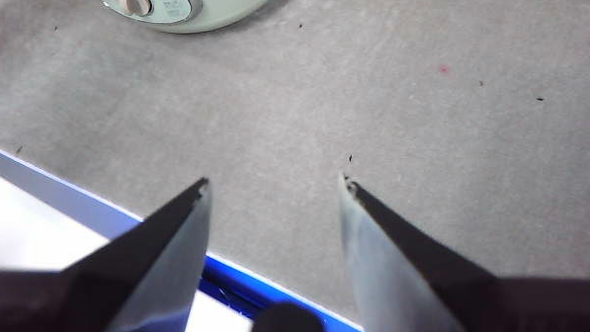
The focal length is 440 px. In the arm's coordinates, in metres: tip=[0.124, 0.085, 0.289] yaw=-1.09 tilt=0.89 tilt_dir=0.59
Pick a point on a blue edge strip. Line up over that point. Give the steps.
Blue edge strip: pixel (232, 287)
Where the gripper would land: (322, 307)
Offset right in the picture ≈ -0.079 m
Offset up in the picture ≈ 0.017 m
Picture right, in the arm's axes = (cos(yaw), sin(yaw)) = (cos(-1.09), sin(-1.09)) = (0.462, -0.887)
Picture up, in the arm's axes = (-sin(yaw), cos(yaw)) = (0.887, 0.462)
Move = offset right · picture right + offset up · picture up = -0.079 · (0.462, -0.887) + 0.017 · (0.887, 0.462) = (-0.021, 0.078) m
Goal = tip + move = (0.124, 0.085) + (-0.021, 0.078) = (0.103, 0.163) m
Length of the move = √((-0.021)² + 0.078²) = 0.081 m
Lined up before the move (within 0.02 m)? 0.081 ≥ 0.02, so no
